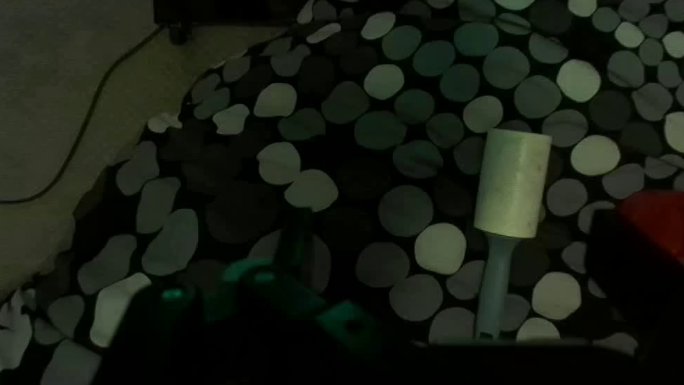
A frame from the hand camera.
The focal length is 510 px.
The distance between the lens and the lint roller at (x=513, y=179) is 48.0 cm.
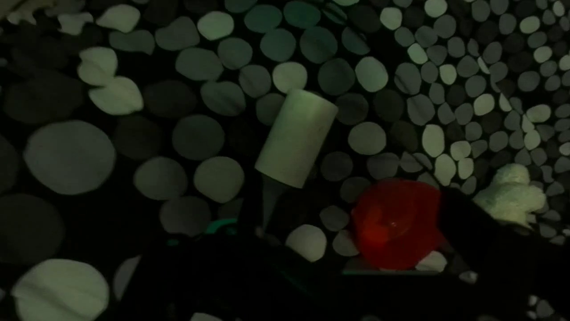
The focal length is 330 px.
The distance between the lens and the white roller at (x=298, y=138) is 34.9 cm.
